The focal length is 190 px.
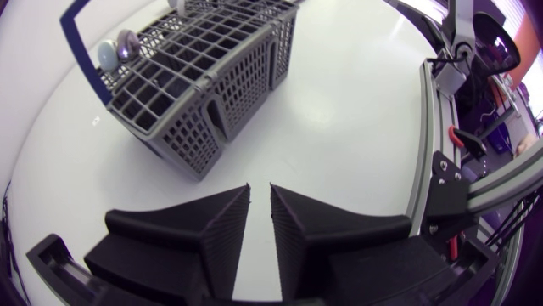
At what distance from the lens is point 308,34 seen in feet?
1.15

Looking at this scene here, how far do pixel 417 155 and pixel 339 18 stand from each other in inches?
14.97

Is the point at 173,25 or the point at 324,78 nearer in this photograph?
the point at 173,25

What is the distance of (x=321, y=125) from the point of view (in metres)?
0.25

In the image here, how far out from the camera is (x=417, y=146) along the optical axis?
0.24 m

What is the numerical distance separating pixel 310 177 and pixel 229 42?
0.17 m

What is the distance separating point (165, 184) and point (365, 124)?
0.933 ft

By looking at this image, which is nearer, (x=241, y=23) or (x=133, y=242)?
(x=133, y=242)

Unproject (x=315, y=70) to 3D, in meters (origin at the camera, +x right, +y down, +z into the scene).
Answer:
(0.086, -0.113, 0.300)

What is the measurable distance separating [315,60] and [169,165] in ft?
0.94

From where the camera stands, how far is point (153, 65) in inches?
5.48

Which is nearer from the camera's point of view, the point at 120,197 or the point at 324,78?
the point at 120,197

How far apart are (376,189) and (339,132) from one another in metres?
0.09

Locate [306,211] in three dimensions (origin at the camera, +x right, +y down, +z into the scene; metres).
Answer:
(0.015, 0.025, 0.062)

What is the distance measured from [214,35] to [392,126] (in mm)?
278

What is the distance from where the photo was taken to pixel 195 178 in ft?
0.65

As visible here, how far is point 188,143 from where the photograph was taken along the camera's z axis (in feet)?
0.51

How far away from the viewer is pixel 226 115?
18.8 centimetres

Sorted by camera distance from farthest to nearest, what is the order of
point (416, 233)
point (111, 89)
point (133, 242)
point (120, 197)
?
point (120, 197), point (416, 233), point (111, 89), point (133, 242)

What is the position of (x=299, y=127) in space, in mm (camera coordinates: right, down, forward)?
(48, -14, 250)

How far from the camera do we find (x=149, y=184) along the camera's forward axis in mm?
212

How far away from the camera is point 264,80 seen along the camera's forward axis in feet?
0.75

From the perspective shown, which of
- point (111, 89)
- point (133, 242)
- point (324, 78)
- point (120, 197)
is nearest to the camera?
point (133, 242)
